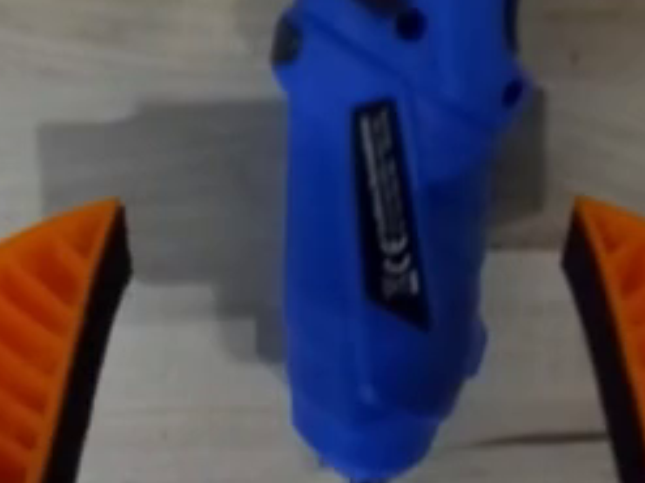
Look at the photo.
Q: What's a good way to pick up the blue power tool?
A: Grip it firmly around the middle of its body, keeping clear of any buttons or moving tip.
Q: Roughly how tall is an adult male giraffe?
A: About 5 to 5.5 metres.
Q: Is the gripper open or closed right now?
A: It's open.
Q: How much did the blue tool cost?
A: Can't tell from the photo.
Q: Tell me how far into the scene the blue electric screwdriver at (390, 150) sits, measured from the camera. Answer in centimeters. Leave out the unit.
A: 20.1
